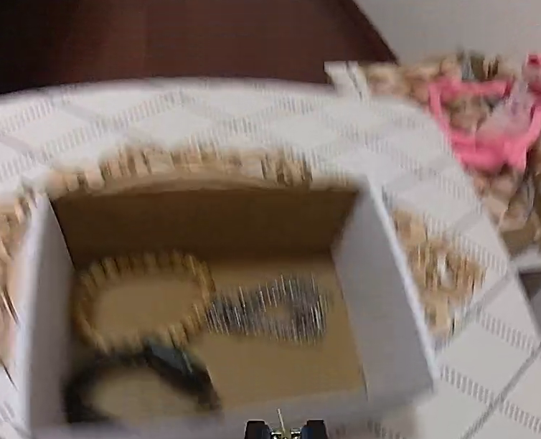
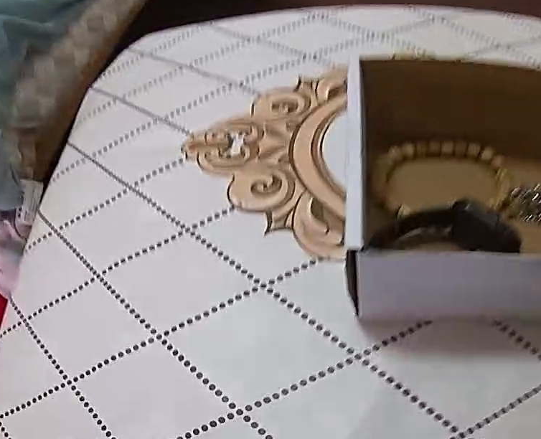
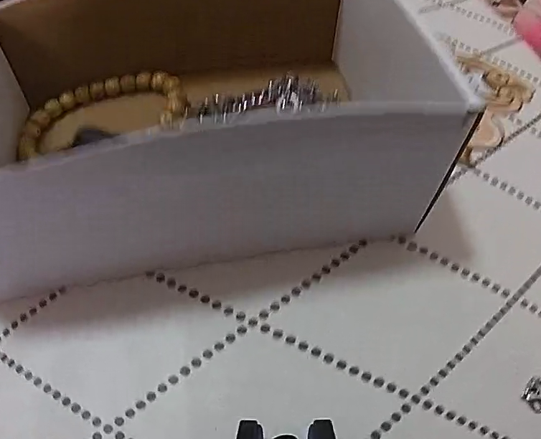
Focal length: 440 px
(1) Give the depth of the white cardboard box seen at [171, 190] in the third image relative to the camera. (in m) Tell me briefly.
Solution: It's 0.12 metres away.
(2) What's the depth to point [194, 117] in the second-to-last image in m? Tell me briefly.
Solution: 0.32 metres.
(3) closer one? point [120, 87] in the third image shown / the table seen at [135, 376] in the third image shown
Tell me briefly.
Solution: The nearer one is the table seen at [135, 376] in the third image shown.
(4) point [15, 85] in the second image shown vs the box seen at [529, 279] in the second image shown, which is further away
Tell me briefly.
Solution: That's point [15, 85] in the second image shown.
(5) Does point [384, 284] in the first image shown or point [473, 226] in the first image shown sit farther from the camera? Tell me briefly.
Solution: Point [473, 226] in the first image shown is further away.
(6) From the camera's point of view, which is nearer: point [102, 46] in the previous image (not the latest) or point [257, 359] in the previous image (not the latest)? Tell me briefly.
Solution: The closer one is point [257, 359] in the previous image (not the latest).
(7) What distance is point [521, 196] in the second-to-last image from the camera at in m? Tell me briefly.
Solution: Around 0.23 metres.
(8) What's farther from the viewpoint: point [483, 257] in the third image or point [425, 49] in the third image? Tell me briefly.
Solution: Point [483, 257] in the third image, I'd say.
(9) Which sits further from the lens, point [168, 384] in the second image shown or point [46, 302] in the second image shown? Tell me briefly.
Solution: My answer is point [46, 302] in the second image shown.
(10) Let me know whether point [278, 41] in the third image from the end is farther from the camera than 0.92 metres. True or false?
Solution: True.
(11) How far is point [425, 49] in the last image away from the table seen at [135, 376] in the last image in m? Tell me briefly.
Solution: About 0.15 metres.
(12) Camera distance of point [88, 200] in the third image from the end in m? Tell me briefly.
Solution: The camera is 0.21 metres from point [88, 200] in the third image from the end.
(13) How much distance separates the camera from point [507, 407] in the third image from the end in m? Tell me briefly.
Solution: Its depth is about 0.25 metres.
